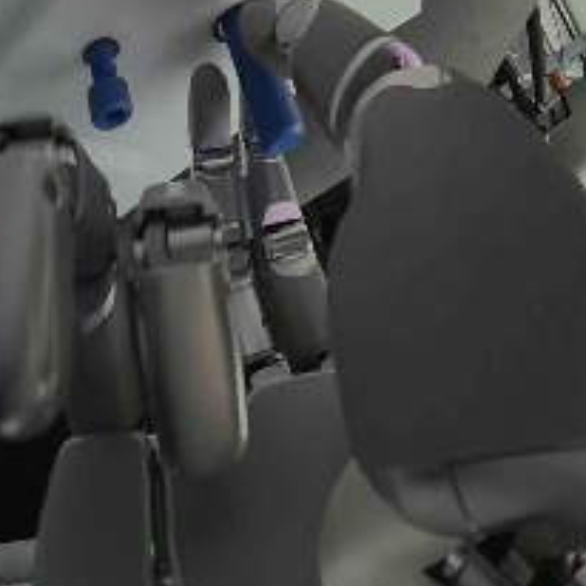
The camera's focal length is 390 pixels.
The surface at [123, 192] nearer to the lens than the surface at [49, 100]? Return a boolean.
False
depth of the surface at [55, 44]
Approx. 9 centimeters
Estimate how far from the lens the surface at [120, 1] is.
Approx. 9 centimeters
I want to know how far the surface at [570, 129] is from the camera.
Approx. 123 centimeters
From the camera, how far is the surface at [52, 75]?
Approx. 10 centimeters
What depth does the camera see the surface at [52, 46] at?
Approx. 9 centimeters
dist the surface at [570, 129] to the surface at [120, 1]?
Approx. 171 centimeters
